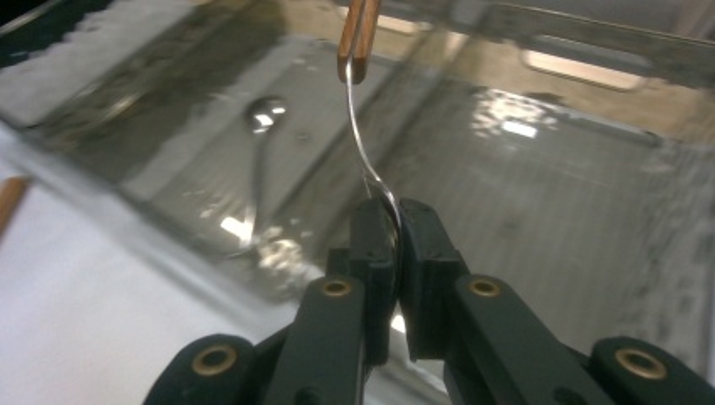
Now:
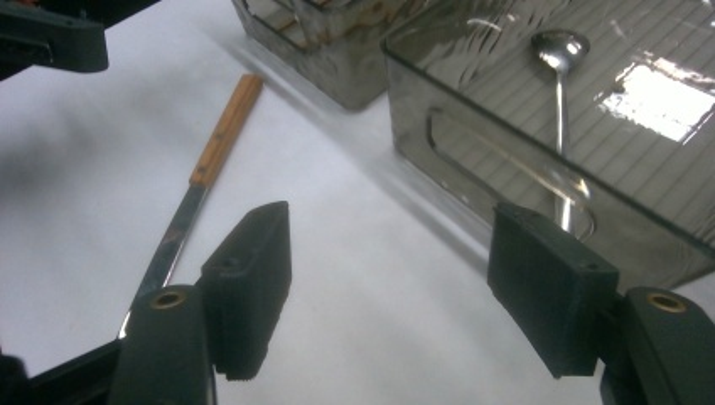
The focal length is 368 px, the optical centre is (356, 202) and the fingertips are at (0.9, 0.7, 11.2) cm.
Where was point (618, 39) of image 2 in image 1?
[310, 96]
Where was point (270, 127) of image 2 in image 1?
[35, 220]
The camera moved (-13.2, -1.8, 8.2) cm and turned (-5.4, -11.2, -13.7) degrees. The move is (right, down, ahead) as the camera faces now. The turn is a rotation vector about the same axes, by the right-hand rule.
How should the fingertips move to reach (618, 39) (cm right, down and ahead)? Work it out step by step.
Match in image 1: (310, 96)
Lens distortion: small
Corrected for the turn = (310, 96) rotated by (5.4, 11.2, 13.7) degrees = (413, 58)
Parallax in x = 413 − 618 = -205 px
Pixels from centre = 413 − 356 = 57 px
Depth = (focal length × move right − pixels from centre × move ahead) / parallax = (368 × (-13.2) − 57 × 8.2) / (-205) = (-4857.6 − 467.4) / (-205) = -5325 / (-205) = 26.0 cm
Right of the camera ≈ 18.7 cm
Down from the camera ≈ -11.7 cm
Offset = (right, down, depth) − fingertips = (18.7, -11.7, 26.0) − (0.9, 0.7, 11.2) = (17.8, -12.4, 14.8) cm
Between the fingers? no
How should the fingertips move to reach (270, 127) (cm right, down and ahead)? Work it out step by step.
Match in image 1: (35, 220)
Lens distortion: small
Corrected for the turn = (35, 220) rotated by (5.4, 11.2, 13.7) degrees = (150, 126)
Parallax in x = 150 − 270 = -120 px
Pixels from centre = 150 − 356 = -206 px
Depth = (focal length × move right − pixels from centre × move ahead) / parallax = (368 × (-13.2) − (-206) × 8.2) / (-120) = (-4857.6 − (-1689.2)) / (-120) = -3168.4 / (-120) = 26.4 cm
Right of the camera = (x − centre x) × depth / focal length = (270 − 356) × 26.4 / 368 = -6.2 cm
Down from the camera = (y − centre y) × depth / focal length = (127 − 202) × 26.4 / 368 = -5.4 cm
Offset = (right, down, depth) − fingertips = (-6.2, -5.4, 26.4) − (0.9, 0.7, 11.2) = (-7.1, -6.1, 15.2) cm
Between the fingers? no
